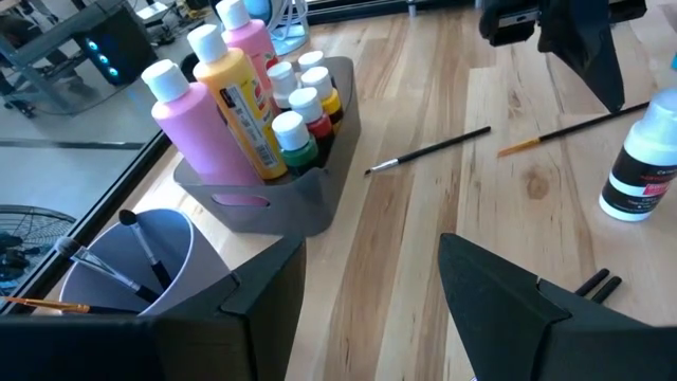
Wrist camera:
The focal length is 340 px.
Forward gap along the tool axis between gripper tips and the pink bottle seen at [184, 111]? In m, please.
0.172 meters

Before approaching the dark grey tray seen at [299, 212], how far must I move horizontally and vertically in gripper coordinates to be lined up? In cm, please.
4.6 centimeters left / 6.2 centimeters down

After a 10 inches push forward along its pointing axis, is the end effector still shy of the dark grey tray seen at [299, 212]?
No

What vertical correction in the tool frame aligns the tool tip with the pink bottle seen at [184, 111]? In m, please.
0.025 meters up

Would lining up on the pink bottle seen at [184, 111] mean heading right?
No

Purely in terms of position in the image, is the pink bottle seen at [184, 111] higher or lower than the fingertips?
Higher

